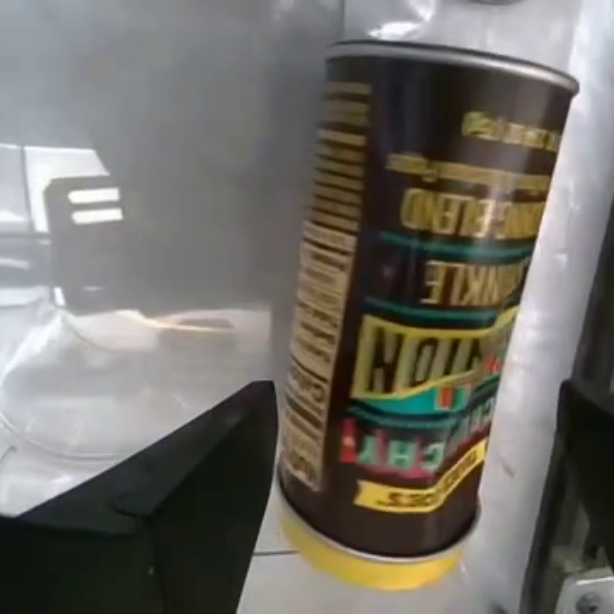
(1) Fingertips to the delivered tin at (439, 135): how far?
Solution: It measures 50 mm.
